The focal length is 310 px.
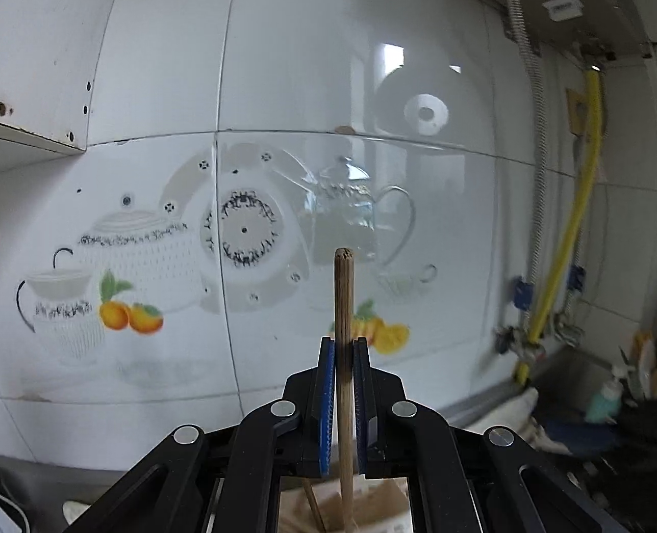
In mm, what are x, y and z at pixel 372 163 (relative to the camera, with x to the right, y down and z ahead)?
(42, -100, 292)

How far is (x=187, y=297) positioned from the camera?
260 millimetres

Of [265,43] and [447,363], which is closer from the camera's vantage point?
[265,43]

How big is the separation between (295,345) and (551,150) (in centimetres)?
47.7

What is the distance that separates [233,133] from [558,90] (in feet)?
1.74

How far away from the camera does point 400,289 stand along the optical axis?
0.33m

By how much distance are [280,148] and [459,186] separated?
208mm

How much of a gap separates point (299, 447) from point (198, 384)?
256 mm

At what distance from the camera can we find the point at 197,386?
279 millimetres

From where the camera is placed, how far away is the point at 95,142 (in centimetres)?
20.0

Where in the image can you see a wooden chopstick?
(344, 294)

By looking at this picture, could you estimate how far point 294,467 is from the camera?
63mm

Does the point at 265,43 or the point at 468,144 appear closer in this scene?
the point at 265,43

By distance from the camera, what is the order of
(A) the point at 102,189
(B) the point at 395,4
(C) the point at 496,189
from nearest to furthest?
(A) the point at 102,189 < (B) the point at 395,4 < (C) the point at 496,189

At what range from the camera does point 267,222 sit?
0.890 feet

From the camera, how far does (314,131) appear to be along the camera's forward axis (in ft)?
0.88

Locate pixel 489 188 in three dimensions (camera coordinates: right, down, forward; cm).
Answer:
(20.2, -9.9, 35.1)

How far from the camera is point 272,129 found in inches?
10.00
